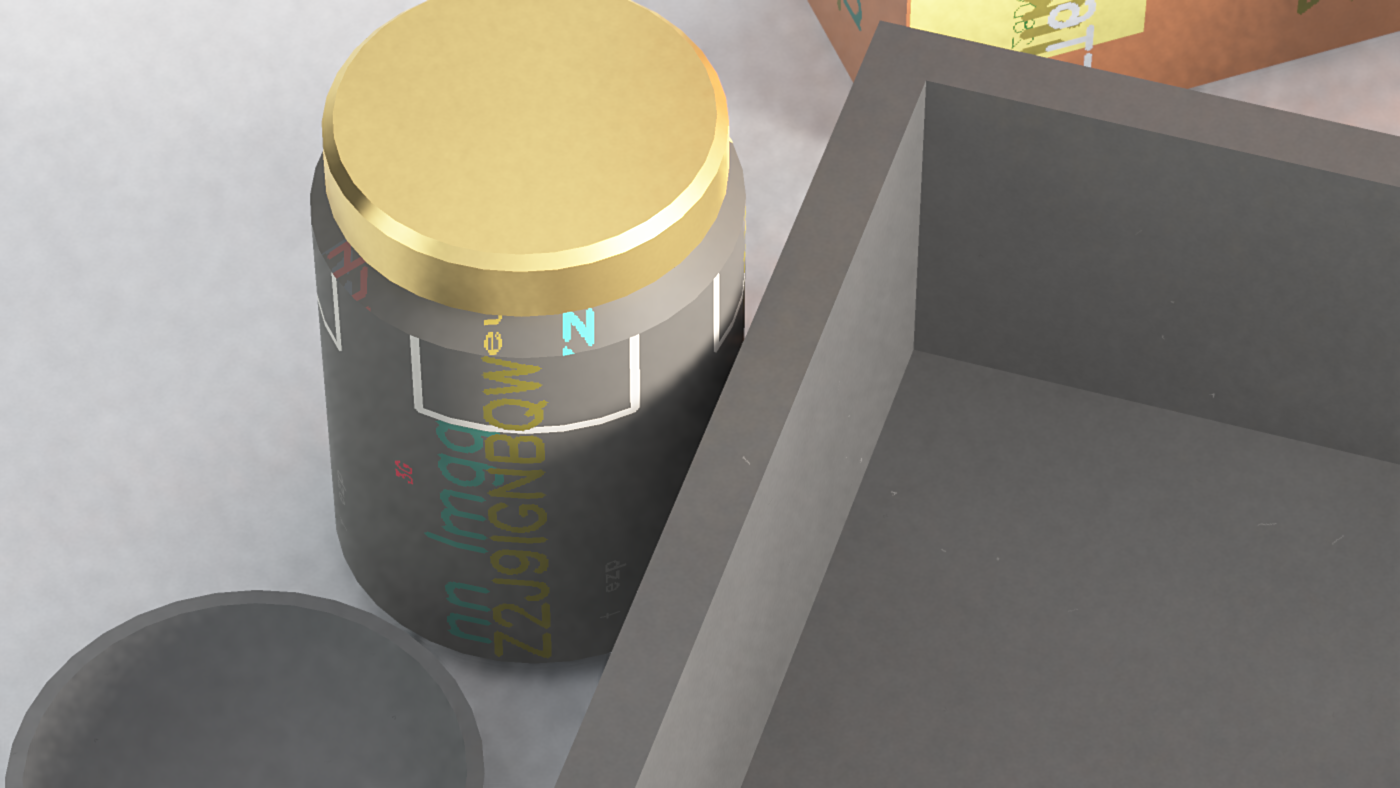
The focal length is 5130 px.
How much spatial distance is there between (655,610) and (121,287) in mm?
190

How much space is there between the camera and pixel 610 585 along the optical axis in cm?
90.6

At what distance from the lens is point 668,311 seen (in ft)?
2.83

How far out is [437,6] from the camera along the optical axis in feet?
2.90

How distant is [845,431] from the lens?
0.92 meters

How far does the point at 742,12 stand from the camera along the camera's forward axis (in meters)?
1.04

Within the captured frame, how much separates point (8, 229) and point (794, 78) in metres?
0.16

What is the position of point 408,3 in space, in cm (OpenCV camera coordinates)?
(-5.9, -7.9, 103.9)

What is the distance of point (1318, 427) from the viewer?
3.126ft

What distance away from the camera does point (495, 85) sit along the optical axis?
2.858 ft

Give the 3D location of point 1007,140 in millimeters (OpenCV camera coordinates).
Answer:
(55, -46, 923)

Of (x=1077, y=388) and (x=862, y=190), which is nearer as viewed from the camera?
(x=862, y=190)

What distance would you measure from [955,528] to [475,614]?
0.308 ft

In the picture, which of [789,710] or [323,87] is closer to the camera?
[789,710]

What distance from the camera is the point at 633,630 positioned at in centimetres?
83.5

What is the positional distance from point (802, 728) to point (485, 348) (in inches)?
4.03

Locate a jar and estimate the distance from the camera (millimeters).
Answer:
(521, 311), 852 millimeters

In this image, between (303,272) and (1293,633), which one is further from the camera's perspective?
(303,272)
